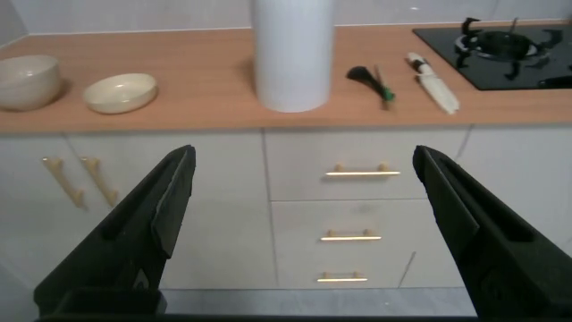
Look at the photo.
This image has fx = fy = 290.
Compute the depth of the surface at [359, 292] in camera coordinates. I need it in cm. The depth is 96.5 cm.
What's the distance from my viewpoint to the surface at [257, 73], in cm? It's 48.7 cm away.
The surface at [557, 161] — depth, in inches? About 22.4 in.
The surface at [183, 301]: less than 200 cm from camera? Yes
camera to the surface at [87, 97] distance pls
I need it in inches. The depth is 21.0 in.
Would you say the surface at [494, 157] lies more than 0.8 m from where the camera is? No
